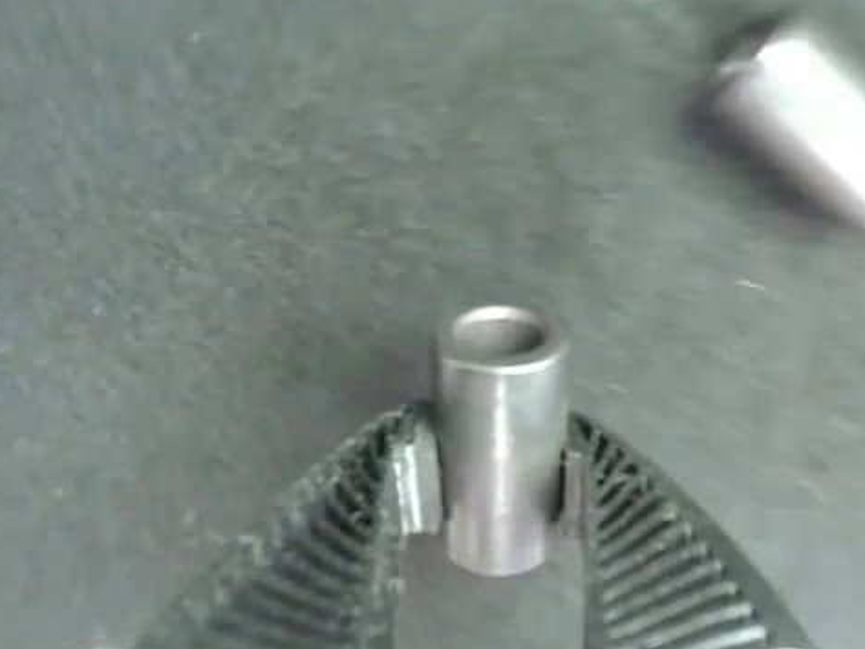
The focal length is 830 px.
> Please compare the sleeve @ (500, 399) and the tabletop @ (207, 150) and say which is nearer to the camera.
The sleeve.
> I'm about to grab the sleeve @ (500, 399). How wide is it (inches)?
0.7 in.
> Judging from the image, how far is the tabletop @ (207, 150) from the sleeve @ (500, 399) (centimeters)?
7.2 cm.
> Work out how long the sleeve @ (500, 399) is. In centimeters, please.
4.1 cm.
